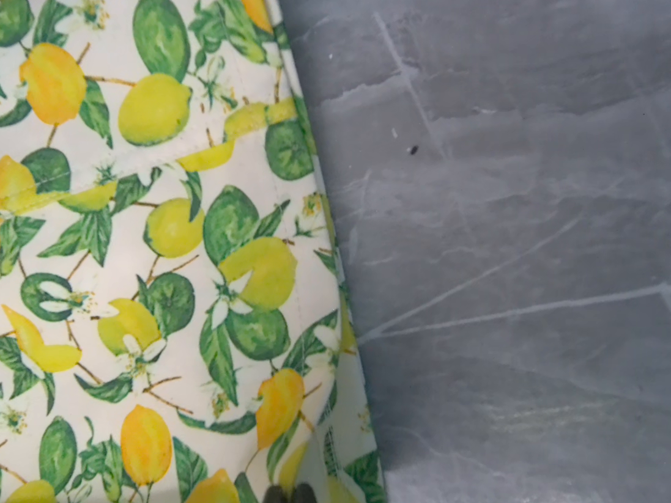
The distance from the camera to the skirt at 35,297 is 139 mm.
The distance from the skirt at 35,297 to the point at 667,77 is 210 mm.
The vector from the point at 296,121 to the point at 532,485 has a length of 124 mm.
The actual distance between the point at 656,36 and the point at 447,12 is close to 57 mm.
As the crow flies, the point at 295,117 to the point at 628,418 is 125 mm.
